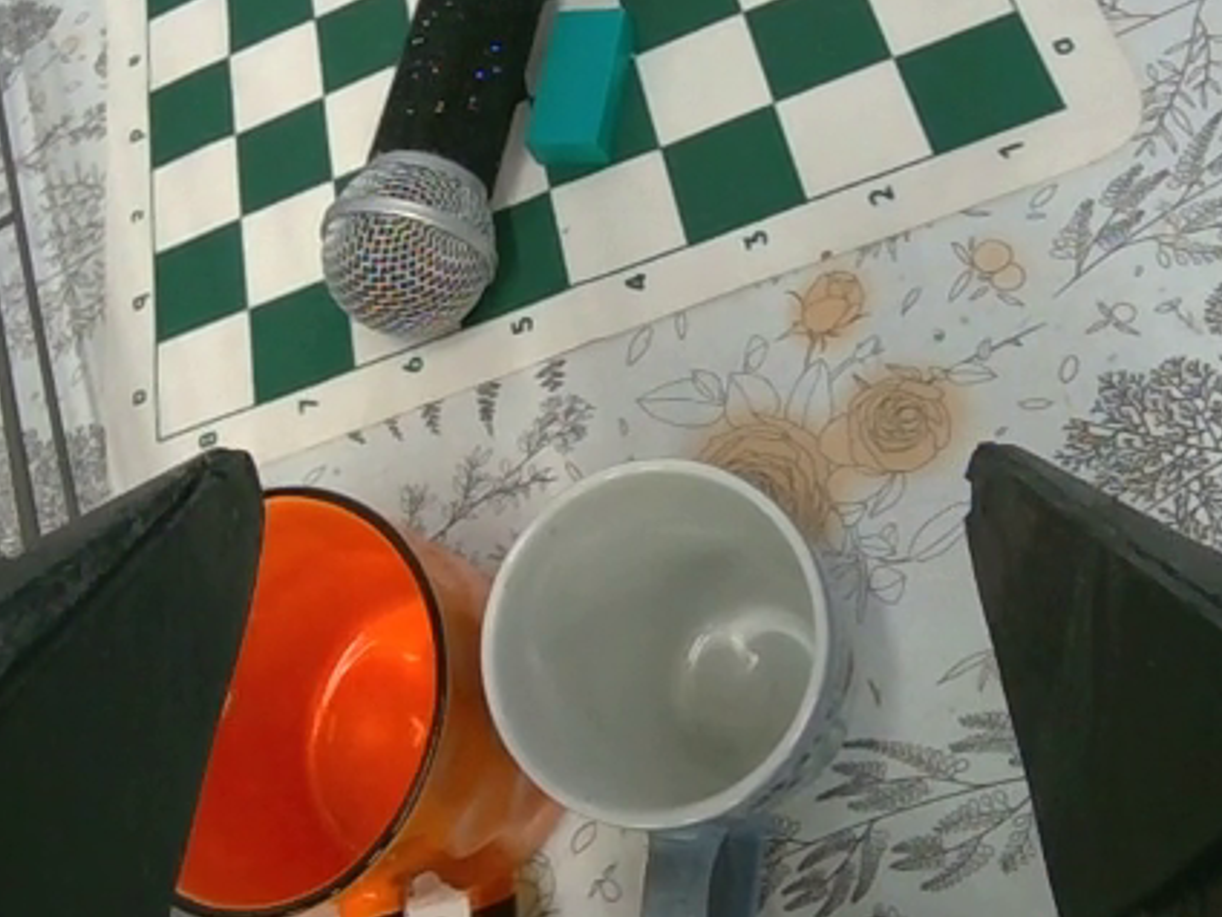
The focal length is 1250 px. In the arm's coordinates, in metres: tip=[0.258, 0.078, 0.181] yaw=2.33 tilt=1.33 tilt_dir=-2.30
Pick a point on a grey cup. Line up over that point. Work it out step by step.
Grey cup: at (670, 644)
Where the gripper would land: (879, 697)
Gap right in the image: about -0.048 m
Gap up in the image: about 0.014 m
Image right, in the arm's axes = (cos(yaw), sin(yaw)) = (cos(2.33), sin(2.33)) = (-0.688, 0.725)
Image up, in the arm's axes = (-sin(yaw), cos(yaw)) = (-0.725, -0.688)
Move = gap right * image right + gap up * image up = -0.048 * (-0.688, 0.725) + 0.014 * (-0.725, -0.688) = (0.023, -0.044) m
Target = tip + move = (0.258, 0.078) + (0.023, -0.044) = (0.281, 0.034) m
Length of the move = sqrt(0.023^2 + (-0.044)^2) = 0.050 m
Lined up already (within 0.02 m)? 0.050 >= 0.02, so no
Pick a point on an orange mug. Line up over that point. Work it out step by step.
Orange mug: at (335, 702)
Where the gripper would land: (879, 697)
Gap right in the image: about -0.146 m
Gap up in the image: about 0.006 m
Image right, in the arm's axes = (cos(yaw), sin(yaw)) = (cos(2.33), sin(2.33)) = (-0.688, 0.725)
Image up, in the arm's axes = (-sin(yaw), cos(yaw)) = (-0.725, -0.688)
Move = gap right * image right + gap up * image up = -0.146 * (-0.688, 0.725) + 0.006 * (-0.725, -0.688) = (0.096, -0.110) m
Target = tip + move = (0.258, 0.078) + (0.096, -0.110) = (0.354, -0.032) m
Length of the move = sqrt(0.096^2 + (-0.110)^2) = 0.146 m
Lined up already (within 0.02 m)? 0.146 >= 0.02, so no
